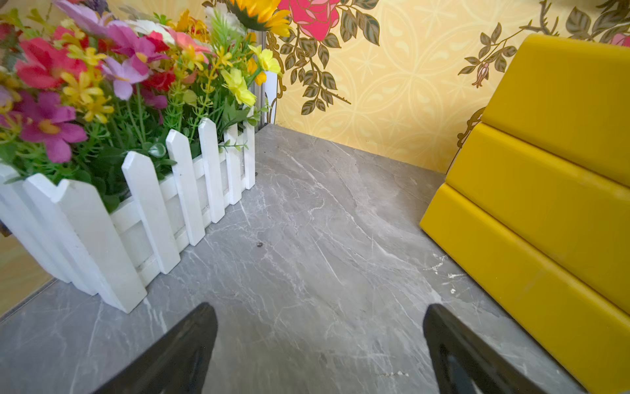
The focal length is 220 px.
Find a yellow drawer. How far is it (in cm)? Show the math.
Pixel: (539, 296)
Endpoints: (510, 314), (557, 264)
Size in pixels = √((557 − 510)² + (314 − 264)²) = 69 px
Actual size ≈ 6.9 cm
Distance from the camera = focal length × actual size ÷ size in pixels = 220 × 6.9 ÷ 69 = 22.0 cm
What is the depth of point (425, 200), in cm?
38.9
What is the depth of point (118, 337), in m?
0.170
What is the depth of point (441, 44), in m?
0.397
